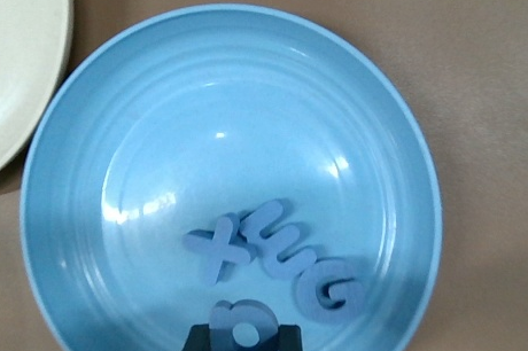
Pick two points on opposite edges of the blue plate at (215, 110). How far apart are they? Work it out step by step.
Physical span ≈ 19.6 cm
Edge pixels: (22, 202), (438, 196)
Span in pixels = √((438 - 22)² + (202 - 196)²) = 416 px
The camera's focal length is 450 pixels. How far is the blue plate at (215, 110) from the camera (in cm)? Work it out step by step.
Depth = focal length · physical span / span in pixels = 450 · 19.6 / 416 = 21.2 cm
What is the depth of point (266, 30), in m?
0.201
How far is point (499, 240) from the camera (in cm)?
20.9
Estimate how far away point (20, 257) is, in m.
0.249
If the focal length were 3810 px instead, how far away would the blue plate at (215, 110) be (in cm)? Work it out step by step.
Depth = focal length · physical span / span in pixels = 3810 · 19.6 / 416 = 179.5 cm
